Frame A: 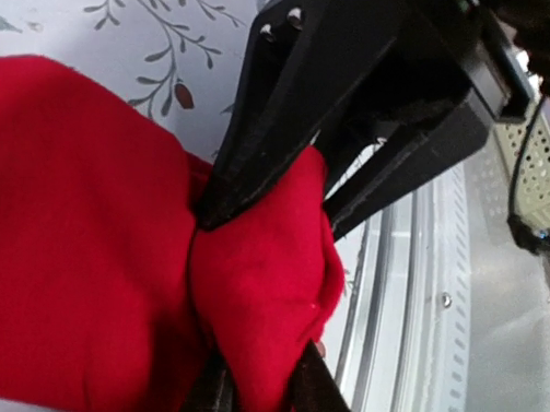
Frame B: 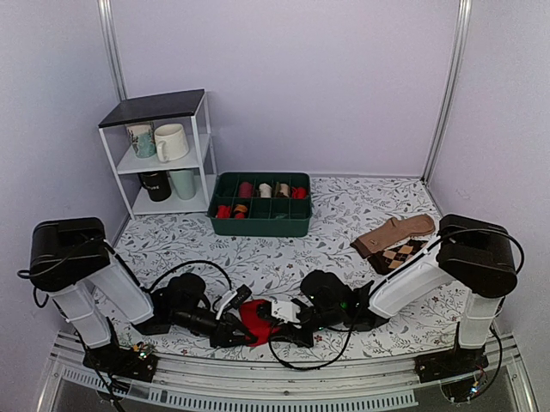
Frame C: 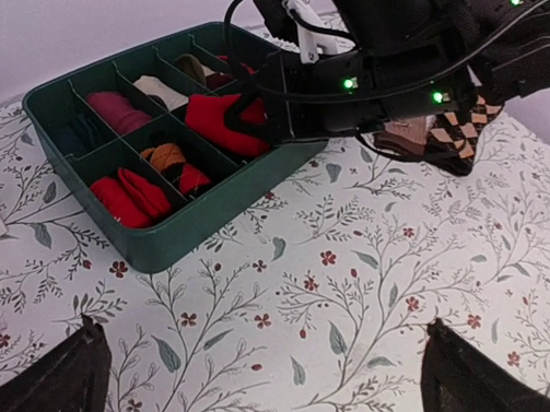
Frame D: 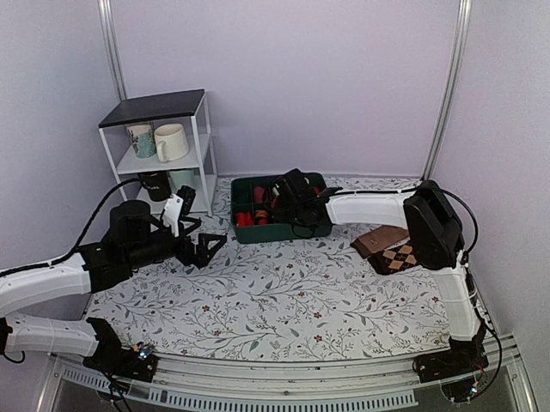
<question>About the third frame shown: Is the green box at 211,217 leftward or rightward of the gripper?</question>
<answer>left</answer>
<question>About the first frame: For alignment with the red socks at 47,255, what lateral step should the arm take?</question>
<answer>left 1.9 inches</answer>
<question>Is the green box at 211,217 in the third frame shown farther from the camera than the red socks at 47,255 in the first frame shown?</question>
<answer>yes</answer>
